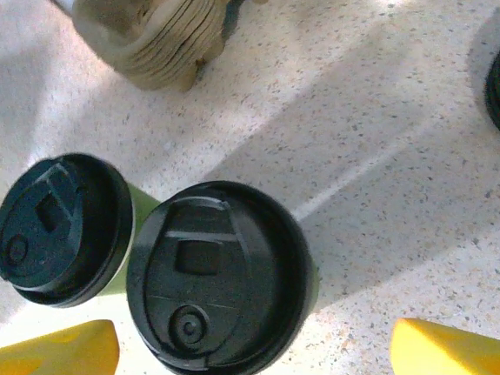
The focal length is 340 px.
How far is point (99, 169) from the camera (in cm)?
18.8
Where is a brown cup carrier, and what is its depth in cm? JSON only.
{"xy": [155, 41], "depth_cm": 24.1}
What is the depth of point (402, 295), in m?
0.218
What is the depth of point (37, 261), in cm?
17.4
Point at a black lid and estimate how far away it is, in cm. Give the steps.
Pixel: (64, 229)
Edges: (38, 303), (88, 155)
Span in the image = sqrt((88 - 38)^2 + (303 - 155)^2) = 156 px
Real span: about 8.4 cm
Depth = focal length * real span / span in the image = 340 * 8.4 / 156 = 18.3 cm
